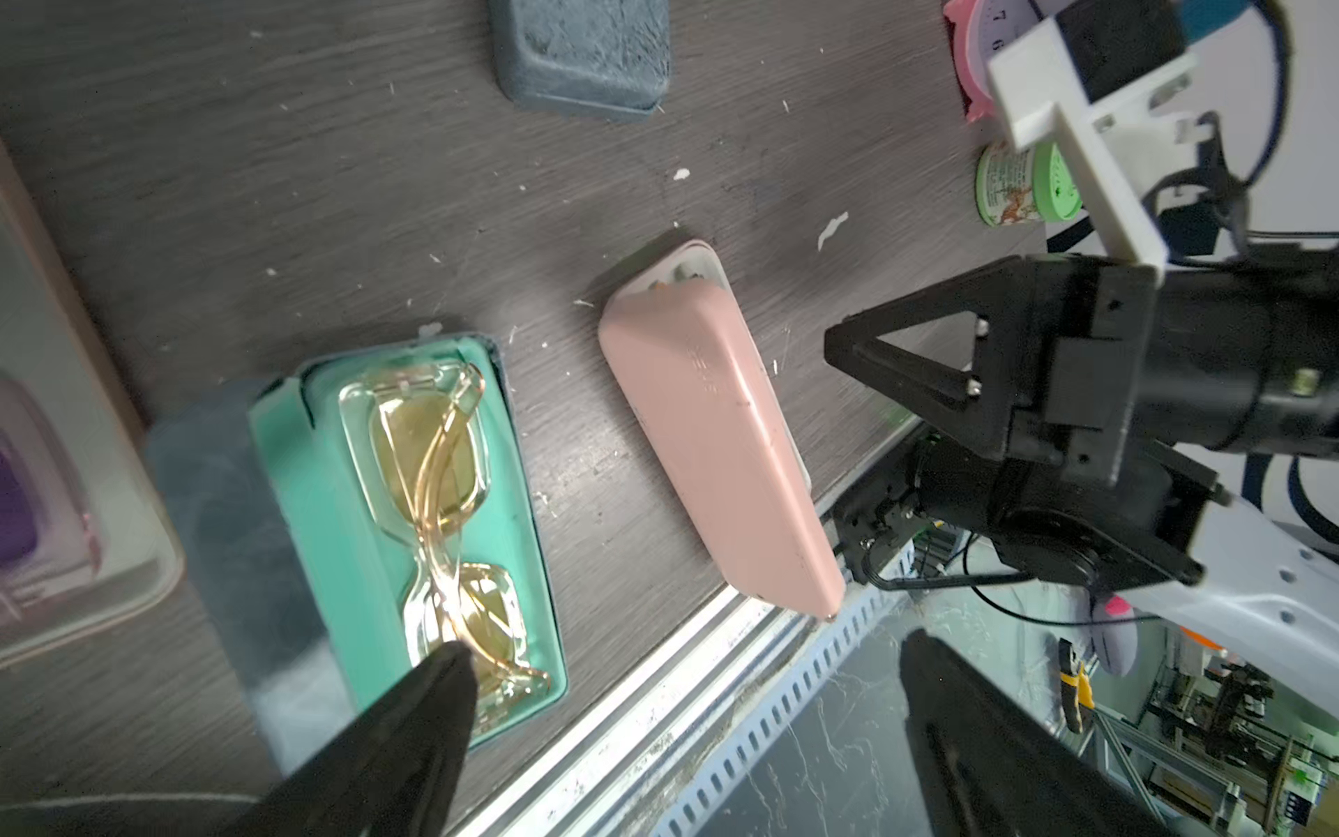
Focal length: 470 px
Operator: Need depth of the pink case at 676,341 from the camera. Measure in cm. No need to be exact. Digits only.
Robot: 17
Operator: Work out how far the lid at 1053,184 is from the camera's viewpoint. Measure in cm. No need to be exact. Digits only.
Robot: 34
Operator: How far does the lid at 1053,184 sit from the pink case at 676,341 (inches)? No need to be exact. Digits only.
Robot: 13
